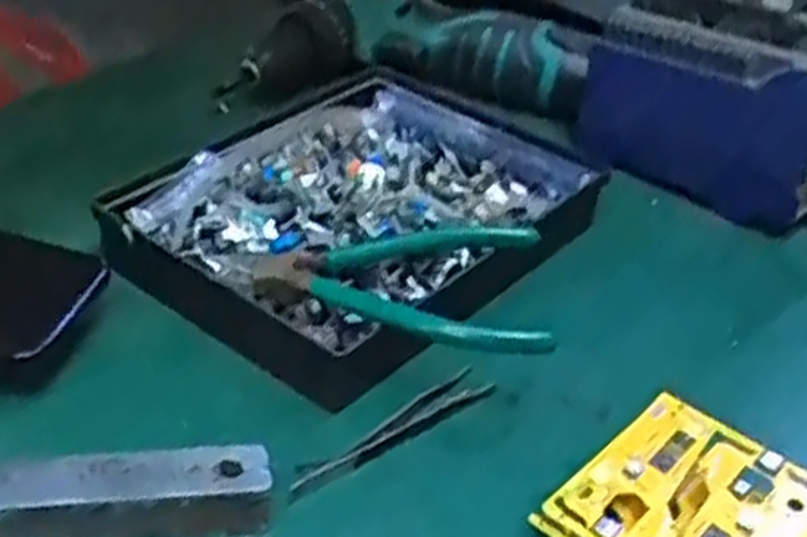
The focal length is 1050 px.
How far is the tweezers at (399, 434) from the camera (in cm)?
46.0
